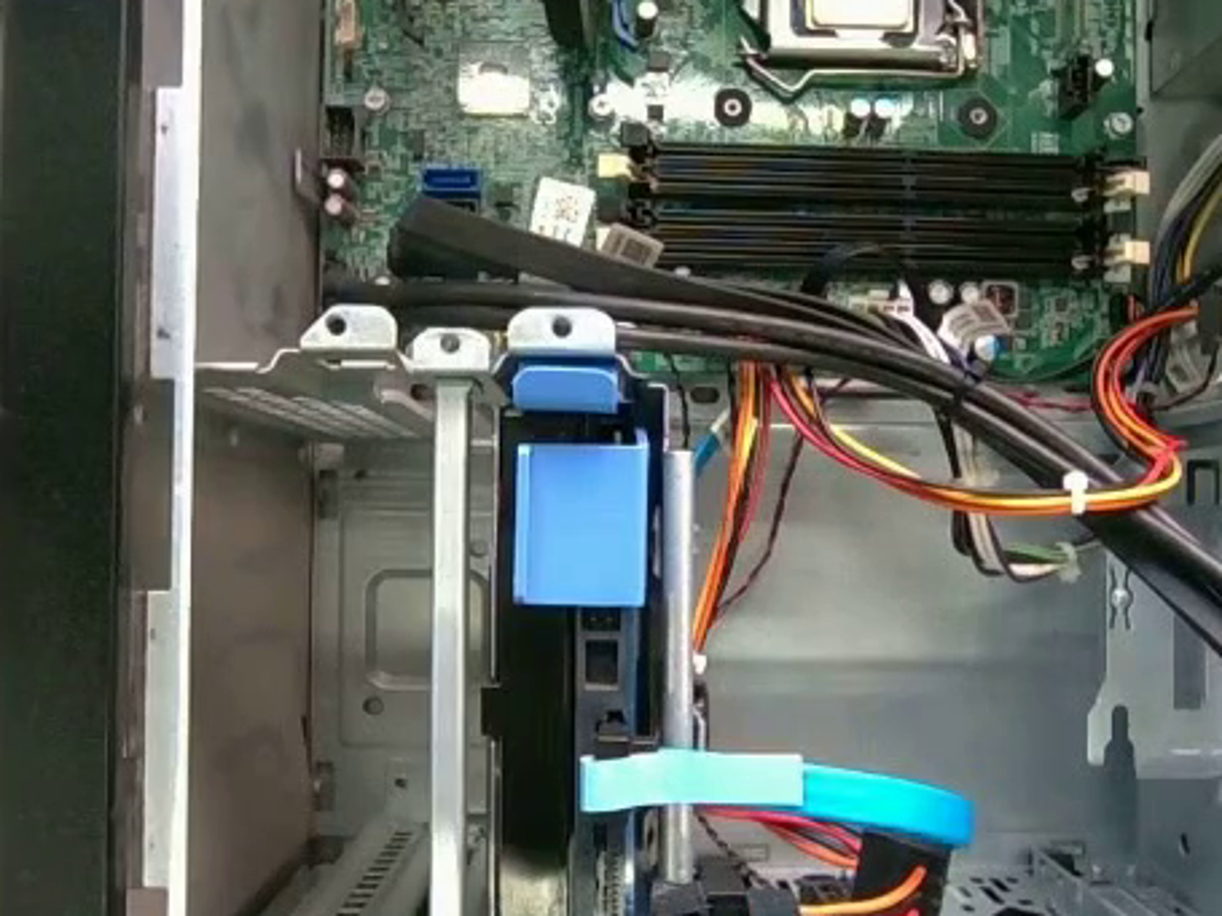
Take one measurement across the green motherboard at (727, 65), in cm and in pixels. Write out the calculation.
Actual span ≈ 24.5 cm
Edge pixels: (326, 65), (1132, 65)
Span in pixels = 1132 - 326 = 806 px
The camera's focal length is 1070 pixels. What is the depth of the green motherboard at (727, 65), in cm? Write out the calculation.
Distance = focal length * actual span / span in pixels = 1070 * 24.5 / 806 = 32.5 cm
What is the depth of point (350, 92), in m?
0.312
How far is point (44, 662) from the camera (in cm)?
15.1
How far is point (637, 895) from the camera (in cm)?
17.9
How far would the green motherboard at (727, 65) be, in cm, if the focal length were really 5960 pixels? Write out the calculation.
Distance = focal length * actual span / span in pixels = 5960 * 24.5 / 806 = 181.2 cm
